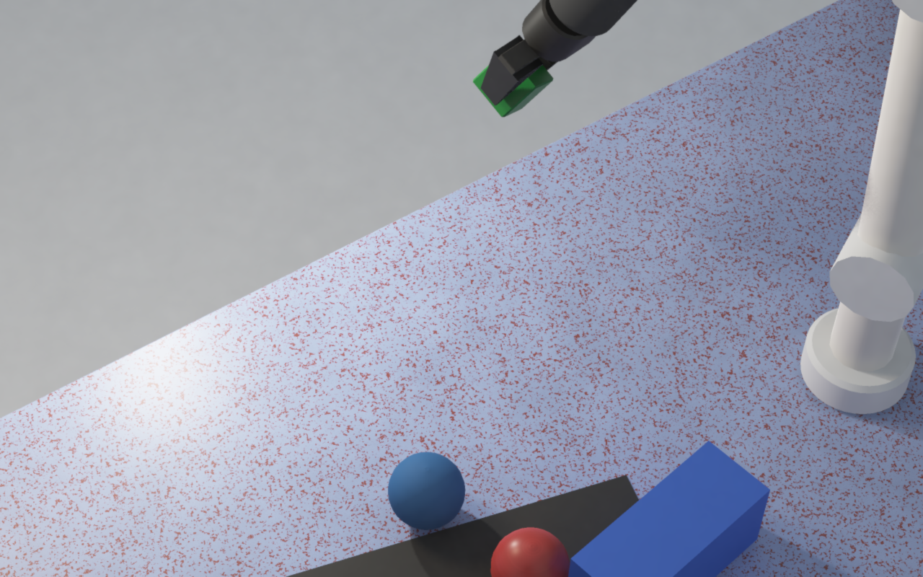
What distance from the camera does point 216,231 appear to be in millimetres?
2491

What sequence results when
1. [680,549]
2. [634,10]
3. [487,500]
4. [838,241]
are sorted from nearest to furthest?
[680,549] → [487,500] → [838,241] → [634,10]

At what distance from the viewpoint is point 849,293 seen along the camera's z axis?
4.931 feet

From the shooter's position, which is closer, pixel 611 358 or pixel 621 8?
pixel 621 8

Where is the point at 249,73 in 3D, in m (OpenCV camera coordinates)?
(-0.276, -0.279, 2.664)

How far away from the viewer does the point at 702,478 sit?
1471mm

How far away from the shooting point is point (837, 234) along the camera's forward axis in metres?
1.710

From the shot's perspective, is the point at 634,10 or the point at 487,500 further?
the point at 634,10

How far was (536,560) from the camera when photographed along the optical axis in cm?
143.7

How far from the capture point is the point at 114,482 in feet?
5.031

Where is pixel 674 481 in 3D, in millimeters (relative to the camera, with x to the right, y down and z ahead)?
(152, 138, 1469)

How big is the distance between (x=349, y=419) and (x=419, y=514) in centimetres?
12.9

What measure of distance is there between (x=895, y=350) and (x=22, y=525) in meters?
0.675

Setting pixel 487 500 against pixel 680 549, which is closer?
pixel 680 549

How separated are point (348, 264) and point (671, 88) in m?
0.348

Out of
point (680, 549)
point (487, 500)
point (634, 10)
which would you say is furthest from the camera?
point (634, 10)

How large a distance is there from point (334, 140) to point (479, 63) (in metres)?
0.234

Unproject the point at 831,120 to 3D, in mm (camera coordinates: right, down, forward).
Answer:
(324, -147, 1794)

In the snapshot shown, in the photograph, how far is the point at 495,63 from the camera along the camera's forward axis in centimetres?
149.5

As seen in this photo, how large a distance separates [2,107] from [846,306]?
1402 millimetres

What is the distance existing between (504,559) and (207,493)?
0.239 metres

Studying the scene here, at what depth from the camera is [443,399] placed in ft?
5.218

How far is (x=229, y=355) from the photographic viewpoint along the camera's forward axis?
1.612m
